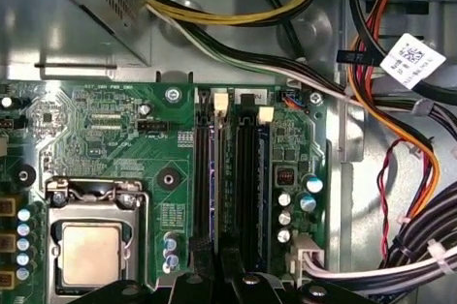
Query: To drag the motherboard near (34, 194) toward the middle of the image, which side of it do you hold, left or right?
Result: right
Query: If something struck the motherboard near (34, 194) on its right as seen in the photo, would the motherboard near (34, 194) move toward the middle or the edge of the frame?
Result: the edge
